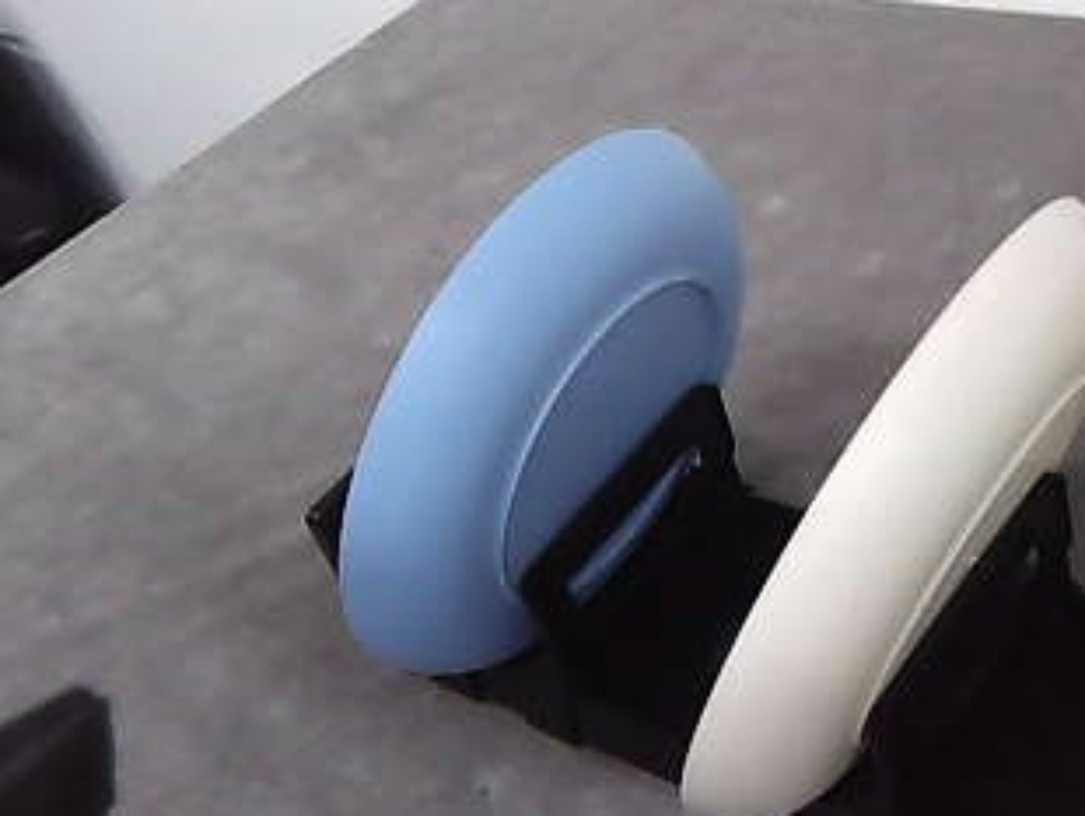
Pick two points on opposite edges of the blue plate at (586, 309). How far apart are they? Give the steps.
Real size ≈ 18.6 cm
Edges: (358, 637), (706, 163)
Size in the image = √((706 - 358)² + (637 - 163)²) = 588 px
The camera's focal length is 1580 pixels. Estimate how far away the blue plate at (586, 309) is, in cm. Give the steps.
Distance from the camera = focal length × real size / size in the image = 1580 × 18.6 / 588 = 50.0 cm
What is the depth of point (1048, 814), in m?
0.470
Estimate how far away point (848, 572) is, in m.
0.356
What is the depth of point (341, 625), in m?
0.633
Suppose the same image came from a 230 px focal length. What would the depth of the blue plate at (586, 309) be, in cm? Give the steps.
Distance from the camera = focal length × real size / size in the image = 230 × 18.6 / 588 = 7.3 cm
